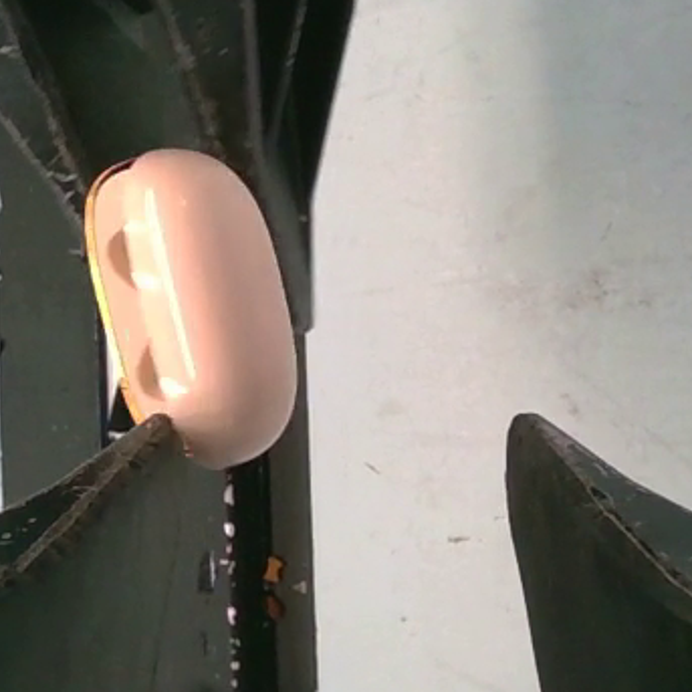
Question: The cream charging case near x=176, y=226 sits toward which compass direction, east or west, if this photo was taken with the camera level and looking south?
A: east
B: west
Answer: A: east

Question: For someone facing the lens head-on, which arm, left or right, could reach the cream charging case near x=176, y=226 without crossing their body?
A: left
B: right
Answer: B: right

